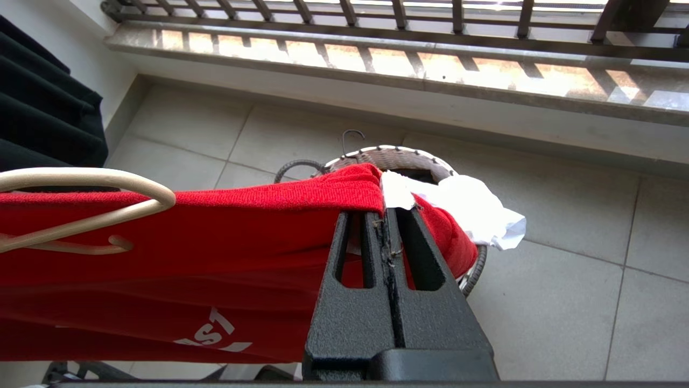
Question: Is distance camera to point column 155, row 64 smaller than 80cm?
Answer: No

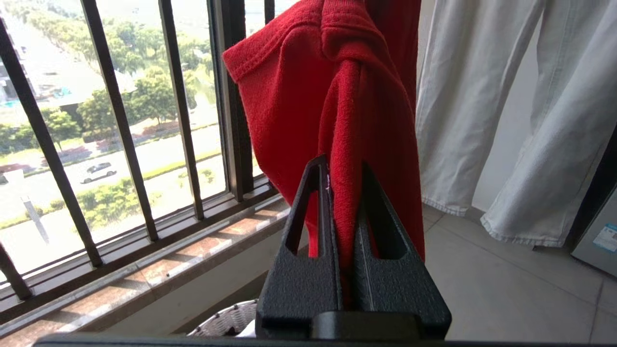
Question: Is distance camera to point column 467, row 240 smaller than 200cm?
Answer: Yes

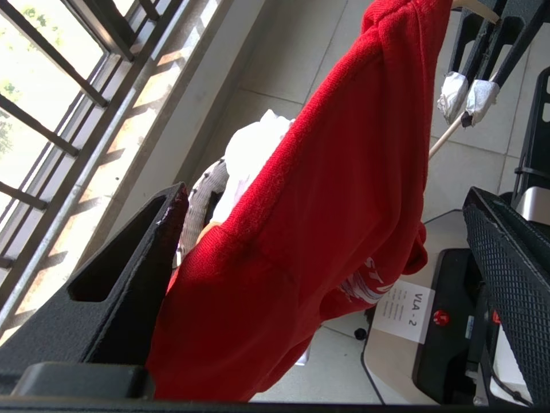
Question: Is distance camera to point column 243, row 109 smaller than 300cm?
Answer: Yes

